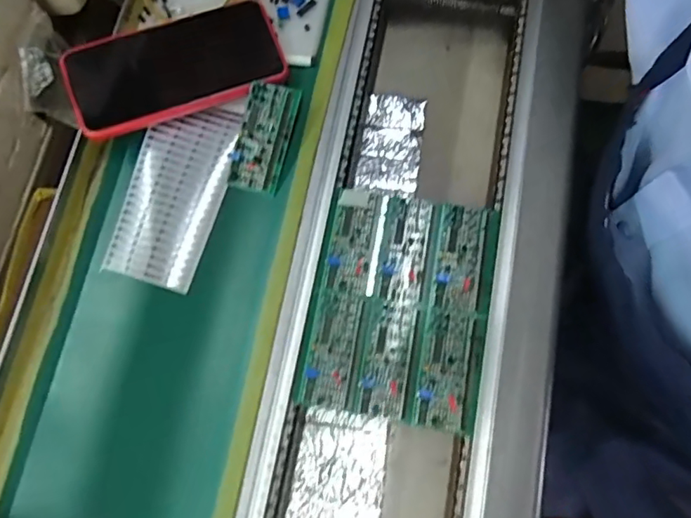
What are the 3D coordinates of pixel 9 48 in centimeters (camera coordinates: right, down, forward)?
(-29.2, -18.3, 46.6)

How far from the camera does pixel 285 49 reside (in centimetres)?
43.9

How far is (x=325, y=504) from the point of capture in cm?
45.4

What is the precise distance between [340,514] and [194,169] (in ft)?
1.014

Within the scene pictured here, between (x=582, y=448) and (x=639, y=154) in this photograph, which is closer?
(x=639, y=154)

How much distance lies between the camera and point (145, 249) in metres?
0.406

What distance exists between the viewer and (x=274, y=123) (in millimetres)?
411

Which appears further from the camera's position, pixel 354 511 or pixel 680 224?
pixel 354 511

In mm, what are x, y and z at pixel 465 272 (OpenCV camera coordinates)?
(90, 10, 403)

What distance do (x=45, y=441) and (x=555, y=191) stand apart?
425 millimetres

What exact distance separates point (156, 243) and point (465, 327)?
0.781 feet

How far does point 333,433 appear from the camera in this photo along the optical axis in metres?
0.467

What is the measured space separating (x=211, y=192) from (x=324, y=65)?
0.461 ft

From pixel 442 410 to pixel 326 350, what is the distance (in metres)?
0.091

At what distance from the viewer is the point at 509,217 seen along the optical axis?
1.316 feet

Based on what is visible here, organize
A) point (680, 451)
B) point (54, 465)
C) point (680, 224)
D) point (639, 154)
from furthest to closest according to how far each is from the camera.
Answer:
point (680, 451) → point (54, 465) → point (639, 154) → point (680, 224)

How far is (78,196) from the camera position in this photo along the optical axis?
42.9 centimetres

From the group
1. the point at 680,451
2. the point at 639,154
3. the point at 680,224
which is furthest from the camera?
the point at 680,451

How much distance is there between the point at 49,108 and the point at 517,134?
15.90 inches

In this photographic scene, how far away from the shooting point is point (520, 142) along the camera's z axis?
0.421 m

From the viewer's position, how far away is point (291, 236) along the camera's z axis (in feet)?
1.352

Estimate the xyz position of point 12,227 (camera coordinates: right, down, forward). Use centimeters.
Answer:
(-31.5, -3.0, 50.8)

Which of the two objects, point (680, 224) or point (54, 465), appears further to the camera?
point (54, 465)
